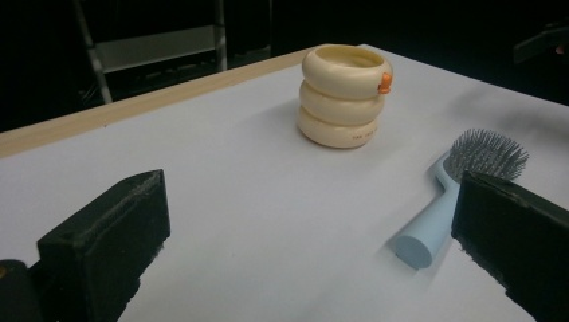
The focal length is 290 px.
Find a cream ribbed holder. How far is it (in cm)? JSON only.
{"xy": [346, 71], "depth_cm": 30.1}
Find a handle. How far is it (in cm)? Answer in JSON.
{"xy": [422, 238], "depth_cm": 22.5}
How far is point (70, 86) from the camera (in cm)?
129.5
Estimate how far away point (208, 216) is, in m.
0.26
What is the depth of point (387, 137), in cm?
39.4
